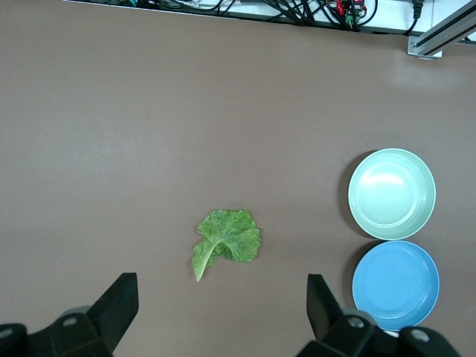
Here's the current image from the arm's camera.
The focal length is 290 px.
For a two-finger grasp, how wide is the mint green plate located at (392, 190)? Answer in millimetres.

193 millimetres

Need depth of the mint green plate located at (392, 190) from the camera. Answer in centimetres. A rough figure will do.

63 centimetres

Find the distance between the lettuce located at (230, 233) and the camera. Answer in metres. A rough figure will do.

0.60 metres

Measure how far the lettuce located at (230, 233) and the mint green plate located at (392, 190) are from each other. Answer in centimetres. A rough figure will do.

37 centimetres

